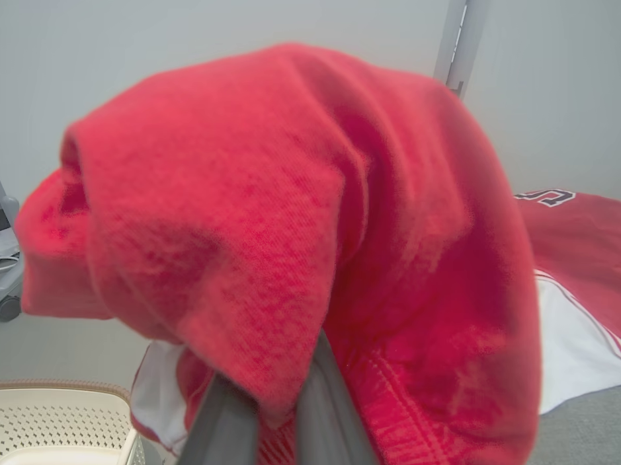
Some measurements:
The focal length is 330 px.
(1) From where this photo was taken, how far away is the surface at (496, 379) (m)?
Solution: 0.084 meters
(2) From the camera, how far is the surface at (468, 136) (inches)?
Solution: 3.4 inches
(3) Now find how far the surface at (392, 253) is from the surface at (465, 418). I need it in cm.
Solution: 4.9 centimeters
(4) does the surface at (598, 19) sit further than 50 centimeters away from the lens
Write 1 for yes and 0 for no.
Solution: 1
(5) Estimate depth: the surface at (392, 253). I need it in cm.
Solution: 8.1 centimeters
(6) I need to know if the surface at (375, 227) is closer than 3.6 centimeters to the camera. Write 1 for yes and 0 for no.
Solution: 0
